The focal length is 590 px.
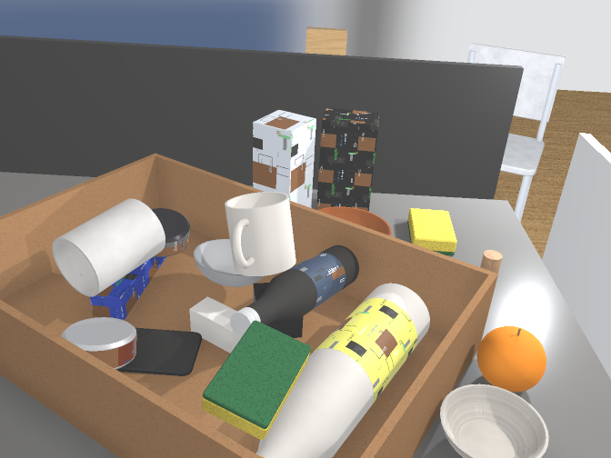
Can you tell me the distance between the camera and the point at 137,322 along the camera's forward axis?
2.646 ft

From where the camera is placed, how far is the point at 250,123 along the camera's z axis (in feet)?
4.085

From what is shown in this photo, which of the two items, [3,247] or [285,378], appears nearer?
[285,378]

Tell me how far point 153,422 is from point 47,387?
0.580ft

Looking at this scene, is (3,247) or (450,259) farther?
(3,247)

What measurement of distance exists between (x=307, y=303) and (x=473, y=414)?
0.762 feet

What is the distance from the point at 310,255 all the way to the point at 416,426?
349 millimetres

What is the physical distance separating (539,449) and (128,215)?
1.838 feet

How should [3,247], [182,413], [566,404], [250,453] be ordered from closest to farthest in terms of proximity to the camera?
[250,453] < [182,413] < [566,404] < [3,247]

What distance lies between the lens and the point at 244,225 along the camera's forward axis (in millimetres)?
707

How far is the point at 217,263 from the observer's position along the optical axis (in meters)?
0.855

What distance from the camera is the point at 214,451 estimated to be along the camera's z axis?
50.6 cm

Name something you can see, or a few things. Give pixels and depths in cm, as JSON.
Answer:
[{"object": "sponge", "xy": [432, 230], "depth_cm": 100.9}, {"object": "block", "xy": [214, 323], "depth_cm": 75.5}, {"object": "cylinder", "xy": [491, 261], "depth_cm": 92.0}, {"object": "box", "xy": [285, 154], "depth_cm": 95.0}]

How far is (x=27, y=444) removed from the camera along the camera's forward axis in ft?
2.068

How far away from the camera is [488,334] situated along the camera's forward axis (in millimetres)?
725

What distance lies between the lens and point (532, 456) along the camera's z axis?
0.619 m

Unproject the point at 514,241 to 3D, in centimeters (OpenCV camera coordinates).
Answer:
(37.3, 2.2, 104.8)

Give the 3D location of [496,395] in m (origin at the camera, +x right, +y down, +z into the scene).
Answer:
(0.223, 0.194, 0.682)
